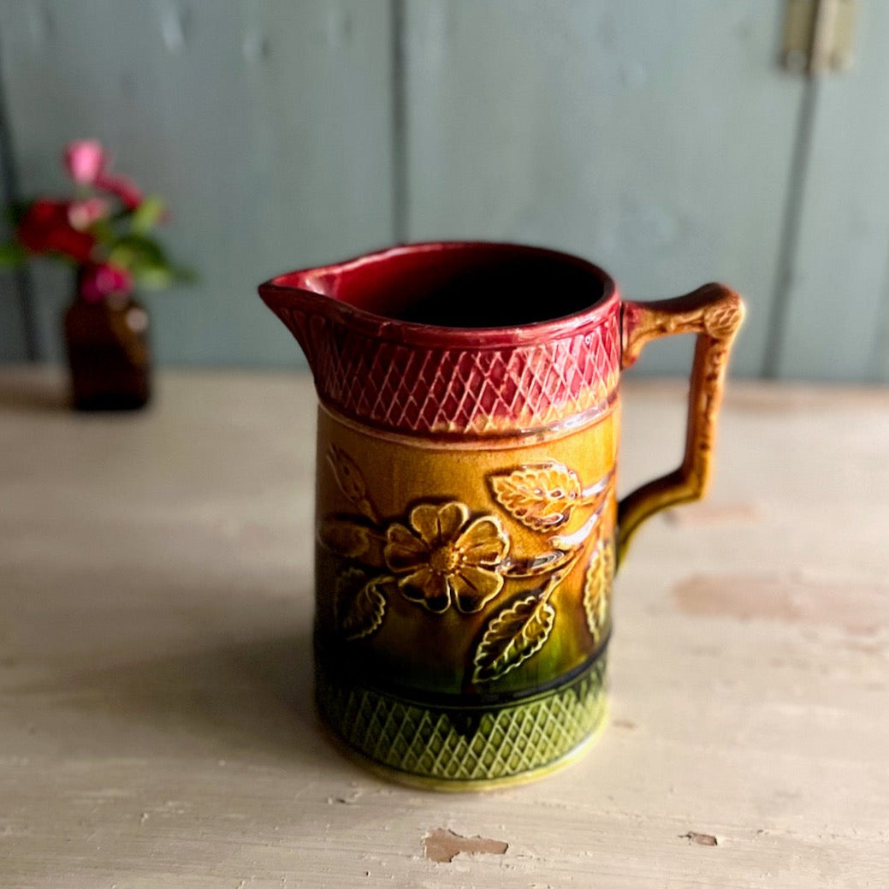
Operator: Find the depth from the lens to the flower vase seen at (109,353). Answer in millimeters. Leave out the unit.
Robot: 898
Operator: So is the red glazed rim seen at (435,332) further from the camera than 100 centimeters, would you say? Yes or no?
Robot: No.
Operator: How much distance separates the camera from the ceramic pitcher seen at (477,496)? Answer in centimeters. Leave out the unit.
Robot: 55.4
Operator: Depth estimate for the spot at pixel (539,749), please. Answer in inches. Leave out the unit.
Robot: 23.6
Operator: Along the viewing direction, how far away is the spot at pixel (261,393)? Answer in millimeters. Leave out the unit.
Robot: 951
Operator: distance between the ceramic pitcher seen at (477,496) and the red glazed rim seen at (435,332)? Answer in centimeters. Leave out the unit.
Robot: 5.9
